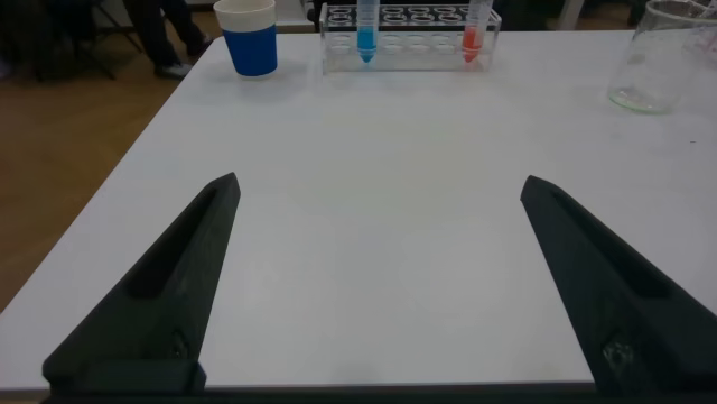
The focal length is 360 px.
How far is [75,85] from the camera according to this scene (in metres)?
2.084

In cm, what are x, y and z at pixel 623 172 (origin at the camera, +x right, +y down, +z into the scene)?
(26.5, -2.8, 34.9)

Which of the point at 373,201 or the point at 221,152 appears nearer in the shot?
the point at 373,201

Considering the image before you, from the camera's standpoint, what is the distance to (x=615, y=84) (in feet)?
1.441

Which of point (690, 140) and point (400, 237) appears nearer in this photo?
point (400, 237)

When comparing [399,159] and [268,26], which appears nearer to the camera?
[399,159]

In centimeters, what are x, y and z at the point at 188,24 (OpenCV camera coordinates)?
(-97.9, -105.8, 215.4)

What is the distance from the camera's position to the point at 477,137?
0.396 metres

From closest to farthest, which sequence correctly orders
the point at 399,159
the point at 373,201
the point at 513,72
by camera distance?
1. the point at 373,201
2. the point at 399,159
3. the point at 513,72

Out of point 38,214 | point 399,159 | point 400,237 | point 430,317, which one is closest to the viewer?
point 430,317

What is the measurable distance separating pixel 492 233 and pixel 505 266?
32 millimetres

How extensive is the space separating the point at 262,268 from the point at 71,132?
6.473 ft

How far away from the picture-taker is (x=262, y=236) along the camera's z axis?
29.7 centimetres

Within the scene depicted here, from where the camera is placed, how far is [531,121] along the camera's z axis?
418 millimetres

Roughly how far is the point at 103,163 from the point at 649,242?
183.2 cm

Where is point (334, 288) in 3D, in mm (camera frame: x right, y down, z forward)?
(-13, 63, 260)

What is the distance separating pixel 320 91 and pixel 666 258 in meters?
0.392

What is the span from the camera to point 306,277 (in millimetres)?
267

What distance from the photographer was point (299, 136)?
1.310ft

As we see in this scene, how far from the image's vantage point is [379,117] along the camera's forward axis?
42.8cm

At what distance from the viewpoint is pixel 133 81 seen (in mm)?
2115

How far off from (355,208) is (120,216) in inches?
8.12

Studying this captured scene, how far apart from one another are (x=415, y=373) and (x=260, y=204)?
0.188 meters
